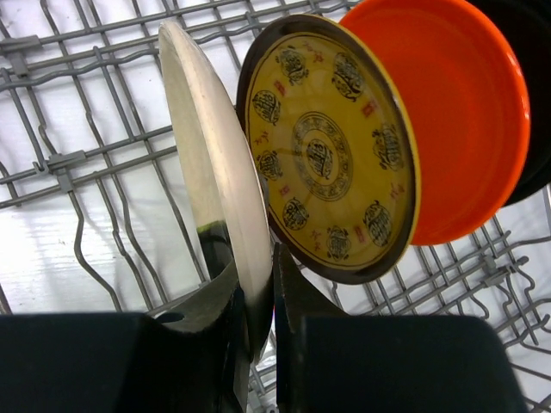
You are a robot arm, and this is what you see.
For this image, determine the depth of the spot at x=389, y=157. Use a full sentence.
The spot at x=389, y=157 sits 15.7cm from the camera.
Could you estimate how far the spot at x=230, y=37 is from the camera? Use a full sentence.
Judging by eye, the spot at x=230, y=37 is 26.6cm from the camera.
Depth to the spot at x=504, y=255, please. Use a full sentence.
Measured from the camera, the spot at x=504, y=255 is 30.9cm away.
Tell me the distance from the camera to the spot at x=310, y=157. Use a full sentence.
Measured from the camera, the spot at x=310, y=157 is 21.0cm away.
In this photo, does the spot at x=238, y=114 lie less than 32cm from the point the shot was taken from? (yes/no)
Yes.
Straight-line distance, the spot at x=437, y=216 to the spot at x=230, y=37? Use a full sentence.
A string stretched from the spot at x=437, y=216 to the spot at x=230, y=37 would measure 20.3cm.
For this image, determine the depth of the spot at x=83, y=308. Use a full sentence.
The distance from the camera to the spot at x=83, y=308 comes out to 22.0cm.
